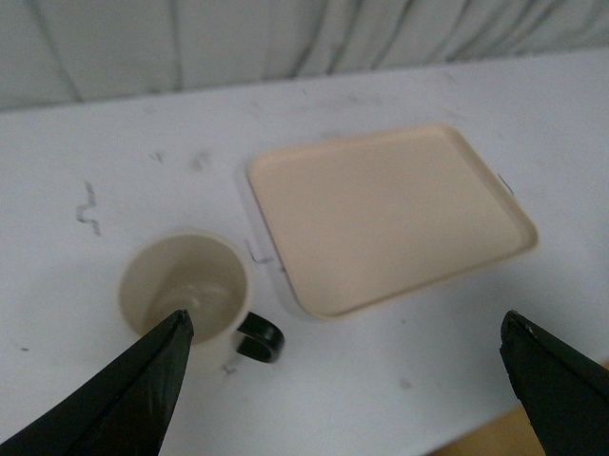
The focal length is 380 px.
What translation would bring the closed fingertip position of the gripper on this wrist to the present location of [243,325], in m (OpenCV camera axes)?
(-0.051, 0.042, 0.160)

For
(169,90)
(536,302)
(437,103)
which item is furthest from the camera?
(437,103)

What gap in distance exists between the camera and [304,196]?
0.42 metres

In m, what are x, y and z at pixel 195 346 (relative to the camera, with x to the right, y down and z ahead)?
(-0.069, 0.072, 0.242)

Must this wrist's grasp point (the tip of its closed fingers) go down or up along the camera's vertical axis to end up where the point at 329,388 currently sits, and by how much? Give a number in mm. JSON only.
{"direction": "down", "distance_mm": 107}

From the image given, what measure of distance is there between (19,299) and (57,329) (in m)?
0.04

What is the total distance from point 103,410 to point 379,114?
520mm

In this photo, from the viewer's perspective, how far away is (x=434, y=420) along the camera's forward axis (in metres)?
0.31

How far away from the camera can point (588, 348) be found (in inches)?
14.52

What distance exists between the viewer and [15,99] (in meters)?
0.41

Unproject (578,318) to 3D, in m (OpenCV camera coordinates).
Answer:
(0.280, 0.087, 0.385)

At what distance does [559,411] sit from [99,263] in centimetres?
36.0

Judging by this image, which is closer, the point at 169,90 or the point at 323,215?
the point at 323,215

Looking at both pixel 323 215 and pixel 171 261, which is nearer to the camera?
pixel 171 261

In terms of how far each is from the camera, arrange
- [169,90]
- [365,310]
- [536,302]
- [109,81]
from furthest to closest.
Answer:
1. [169,90]
2. [109,81]
3. [536,302]
4. [365,310]

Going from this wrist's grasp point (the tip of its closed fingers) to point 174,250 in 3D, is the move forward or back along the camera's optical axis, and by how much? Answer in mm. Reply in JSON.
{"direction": "forward", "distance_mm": 187}

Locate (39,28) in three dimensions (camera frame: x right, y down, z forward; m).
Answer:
(-0.246, -0.191, 0.350)

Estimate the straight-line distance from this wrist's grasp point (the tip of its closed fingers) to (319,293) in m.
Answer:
0.26

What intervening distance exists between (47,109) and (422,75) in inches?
20.66

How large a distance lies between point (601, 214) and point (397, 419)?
38.2 cm

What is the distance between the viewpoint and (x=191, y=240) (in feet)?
0.93

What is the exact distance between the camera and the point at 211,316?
0.33 metres

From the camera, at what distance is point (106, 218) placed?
374 mm

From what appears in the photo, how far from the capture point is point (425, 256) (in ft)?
1.31

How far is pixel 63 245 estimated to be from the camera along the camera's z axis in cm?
35.1

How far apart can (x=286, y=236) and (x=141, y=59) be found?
0.838ft

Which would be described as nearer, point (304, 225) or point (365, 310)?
point (365, 310)
